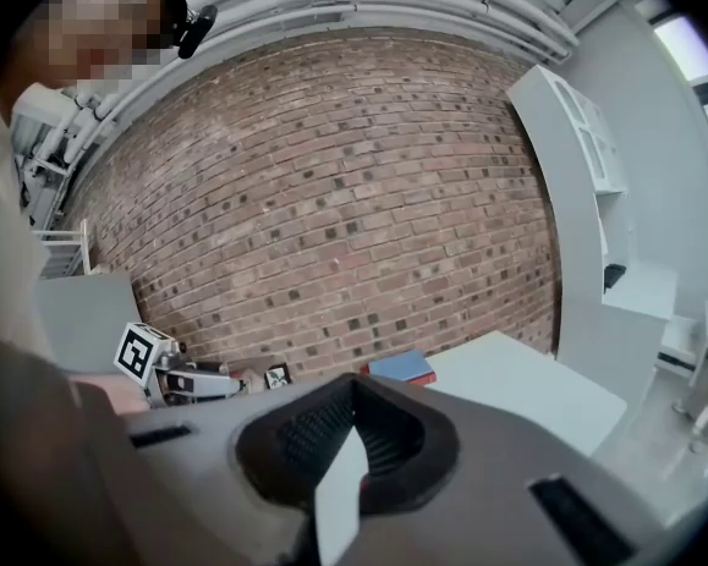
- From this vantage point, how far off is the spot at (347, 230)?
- 25.4 inches
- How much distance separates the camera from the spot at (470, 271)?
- 27.0 inches
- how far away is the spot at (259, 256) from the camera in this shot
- 25.3 inches
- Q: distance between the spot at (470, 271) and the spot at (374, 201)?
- 18.8 inches
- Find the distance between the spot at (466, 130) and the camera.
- 23.9 inches
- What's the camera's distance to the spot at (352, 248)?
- 25.8 inches
